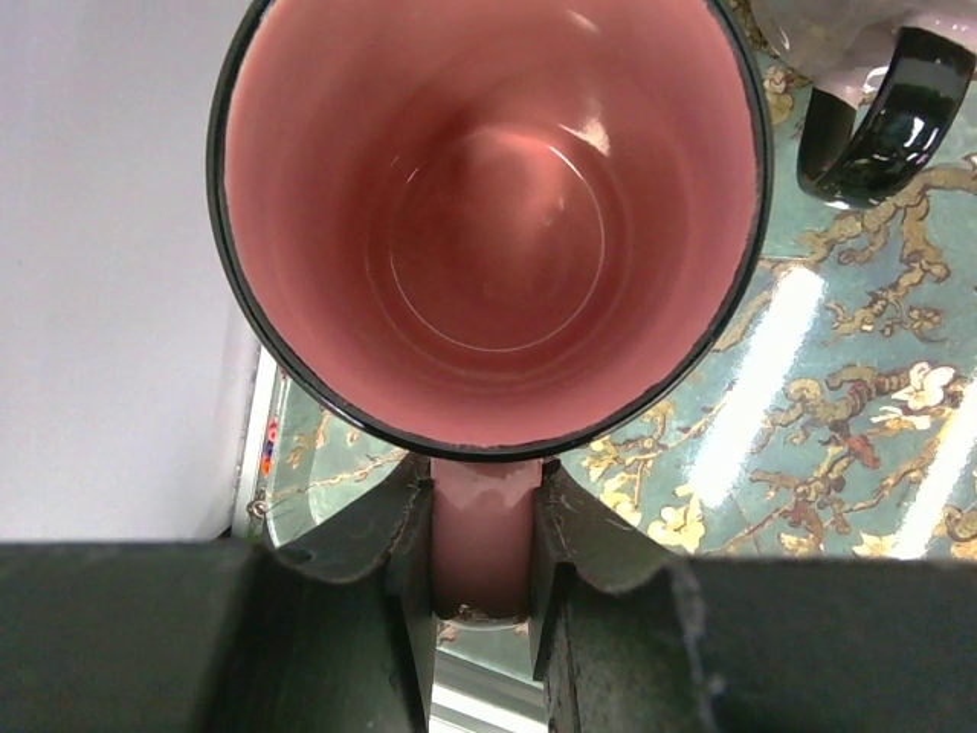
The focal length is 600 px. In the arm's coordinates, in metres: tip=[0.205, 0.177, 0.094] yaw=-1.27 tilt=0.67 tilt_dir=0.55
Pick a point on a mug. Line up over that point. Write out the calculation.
Mug: pixel (490, 206)
Going straight down, the gripper lands at: (483, 449)
Offset right in the picture: about 0.002 m
Offset up in the picture: about 0.059 m
Picture right, in the arm's axes = (cos(yaw), sin(yaw)) = (cos(-1.27), sin(-1.27)) = (0.296, -0.955)
Picture up, in the arm's axes = (-sin(yaw), cos(yaw)) = (0.955, 0.296)
Move = offset right * picture right + offset up * picture up = 0.002 * (0.296, -0.955) + 0.059 * (0.955, 0.296) = (0.057, 0.016) m
Goal = tip + move = (0.205, 0.177) + (0.057, 0.016) = (0.262, 0.193) m
Distance to move = sqrt(0.057^2 + 0.016^2) = 0.059 m
Lined up before moving (within 0.02 m)? 0.059 >= 0.02, so no
